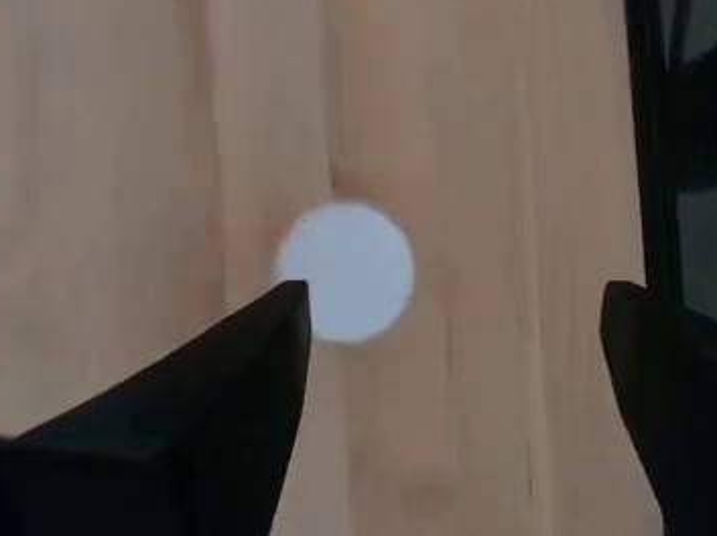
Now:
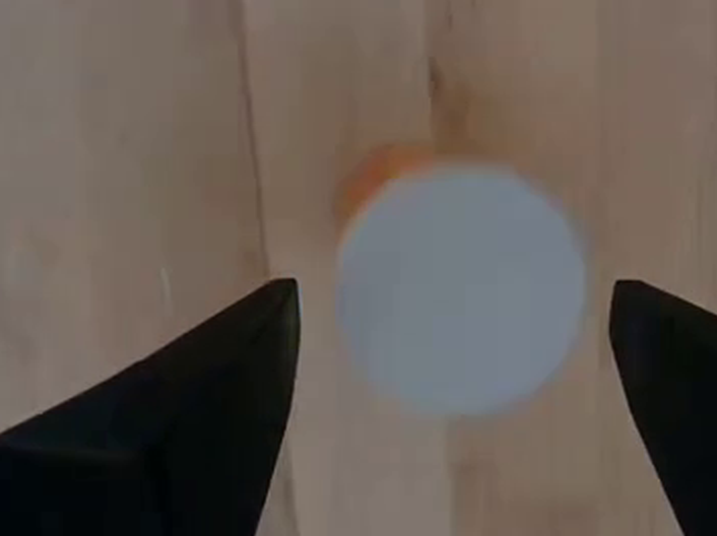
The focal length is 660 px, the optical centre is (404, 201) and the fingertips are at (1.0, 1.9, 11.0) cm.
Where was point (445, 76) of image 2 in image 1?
[341, 170]
